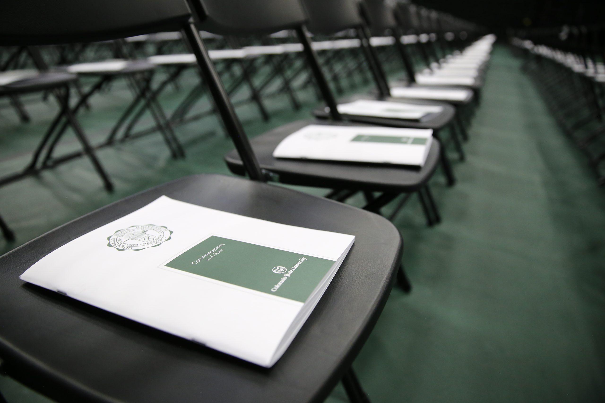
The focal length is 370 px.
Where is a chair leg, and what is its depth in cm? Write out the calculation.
Pixel: (84, 143)
Opposite edges: (57, 92), (110, 191)
Size in the image = sqrt((110 - 57)^2 + (191 - 92)^2) = 112 px
Real size: about 33.7 cm
Distance from the camera = focal length * real size / size in the image = 370 * 33.7 / 112 = 111.3 cm
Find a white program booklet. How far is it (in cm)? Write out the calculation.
Pixel: (200, 275)
Opposite edges: (23, 273), (325, 285)
Size in the image = sqrt((325 - 23)^2 + (285 - 273)^2) = 302 px
Real size: about 24.0 cm
Distance from the camera = focal length * real size / size in the image = 370 * 24.0 / 302 = 29.4 cm
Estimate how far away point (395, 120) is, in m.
0.732
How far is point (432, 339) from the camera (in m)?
0.597
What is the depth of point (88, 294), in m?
0.284
